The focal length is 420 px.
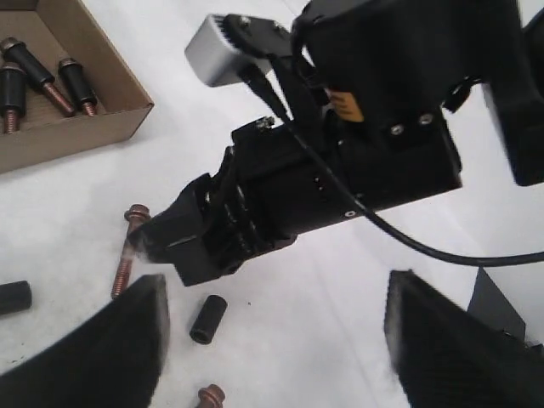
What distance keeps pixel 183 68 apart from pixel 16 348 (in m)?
0.320

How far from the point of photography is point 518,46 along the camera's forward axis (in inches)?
5.65

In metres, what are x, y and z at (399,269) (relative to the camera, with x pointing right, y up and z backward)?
(0.161, -0.107, -0.536)

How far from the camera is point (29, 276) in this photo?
267 mm

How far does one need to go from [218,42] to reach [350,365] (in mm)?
331

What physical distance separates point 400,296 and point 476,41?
9.3 cm

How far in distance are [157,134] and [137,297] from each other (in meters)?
0.313

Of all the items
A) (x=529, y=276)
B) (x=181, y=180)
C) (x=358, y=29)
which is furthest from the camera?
(x=529, y=276)

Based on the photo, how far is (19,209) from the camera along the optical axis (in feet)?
0.933

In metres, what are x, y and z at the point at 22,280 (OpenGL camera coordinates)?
(-0.155, -0.059, -0.264)

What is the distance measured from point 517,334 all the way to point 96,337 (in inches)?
27.92

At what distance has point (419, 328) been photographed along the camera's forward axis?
9.9cm

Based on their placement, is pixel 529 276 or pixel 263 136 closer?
pixel 263 136

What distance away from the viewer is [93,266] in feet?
0.966

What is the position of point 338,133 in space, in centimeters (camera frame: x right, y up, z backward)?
(2.9, 2.3, -18.6)

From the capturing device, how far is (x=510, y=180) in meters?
0.634

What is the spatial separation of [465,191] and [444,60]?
590mm

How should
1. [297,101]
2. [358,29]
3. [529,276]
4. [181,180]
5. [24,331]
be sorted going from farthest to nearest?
[529,276], [181,180], [24,331], [297,101], [358,29]

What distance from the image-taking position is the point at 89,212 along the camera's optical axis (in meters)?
0.313

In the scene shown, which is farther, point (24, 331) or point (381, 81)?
point (24, 331)

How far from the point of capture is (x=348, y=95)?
0.160 meters

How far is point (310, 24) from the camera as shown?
15.1cm
